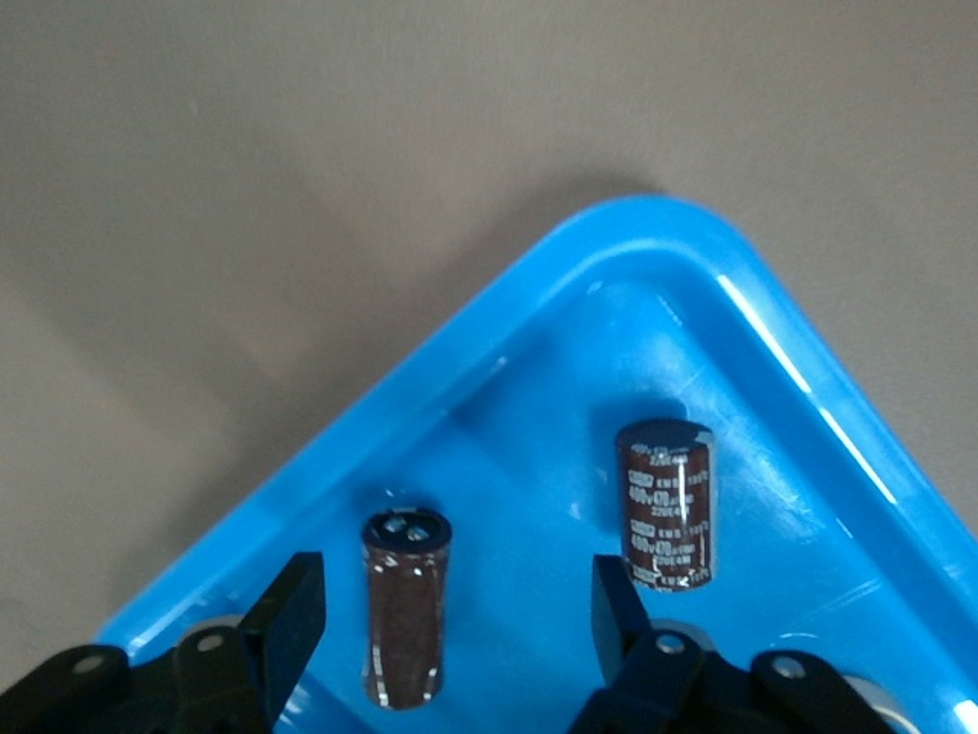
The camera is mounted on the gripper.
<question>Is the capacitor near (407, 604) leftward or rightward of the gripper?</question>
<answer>left</answer>
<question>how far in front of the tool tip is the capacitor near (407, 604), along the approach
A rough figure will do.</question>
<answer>2 centimetres</answer>
